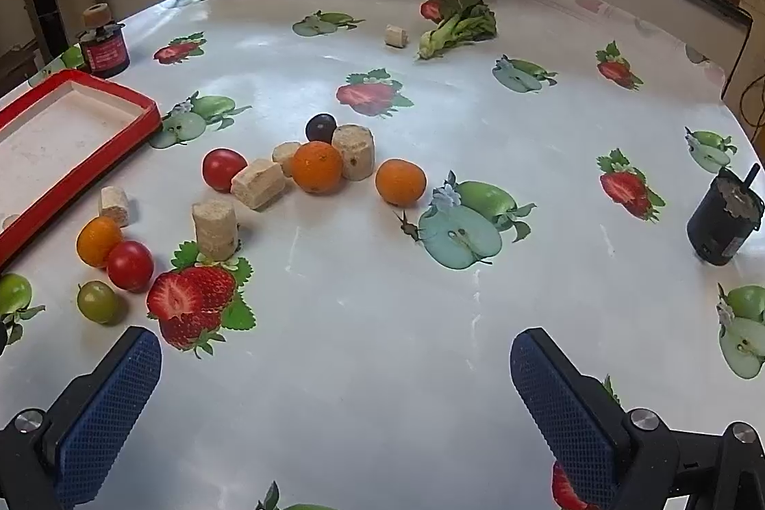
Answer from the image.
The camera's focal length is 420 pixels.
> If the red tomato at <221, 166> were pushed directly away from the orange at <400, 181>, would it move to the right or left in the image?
Left
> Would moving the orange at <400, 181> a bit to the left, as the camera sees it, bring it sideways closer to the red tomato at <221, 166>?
Yes
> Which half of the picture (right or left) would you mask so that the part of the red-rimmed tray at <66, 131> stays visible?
Right
